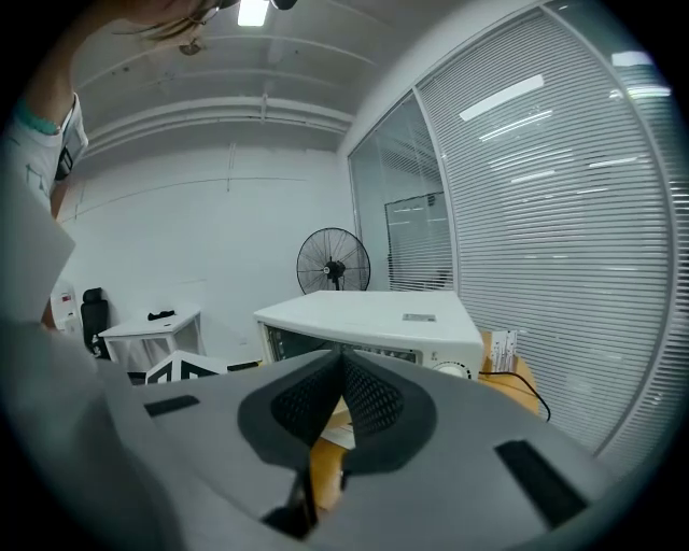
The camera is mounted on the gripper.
Q1. Please compute the straight-line distance between point column 202, row 315 and the oven at column 371, row 322.
[1] 1.00m
[2] 1.90m
A1. [2]

Q2. Please compute the straight-line distance between point column 240, row 354 and point column 258, row 182.
[1] 1.91m
[2] 4.30m
[3] 2.86m
A2. [1]

Q3. Please compute the straight-line distance between point column 270, row 267 and point column 412, row 352.
[1] 1.70m
[2] 1.10m
A3. [1]

Q4. Please compute the straight-line distance between point column 293, row 271 and point column 306, row 171.
[1] 0.64m
[2] 1.21m
[3] 2.29m
A4. [2]

Q5. Depth estimate for the oven at column 371, row 322, please.
[1] 0.25m
[2] 0.14m
A5. [1]

Q6. Does point column 240, row 354 appear closer to the camera than point column 412, row 352 in this picture?
[1] No
[2] Yes
A6. [1]

Q7. Guess how far point column 202, row 315 is from the lens.
[1] 2.29m
[2] 1.33m
A7. [2]

Q8. Is point column 293, row 271 in excess of 2.9m from the lens?
[1] Yes
[2] No
A8. [2]

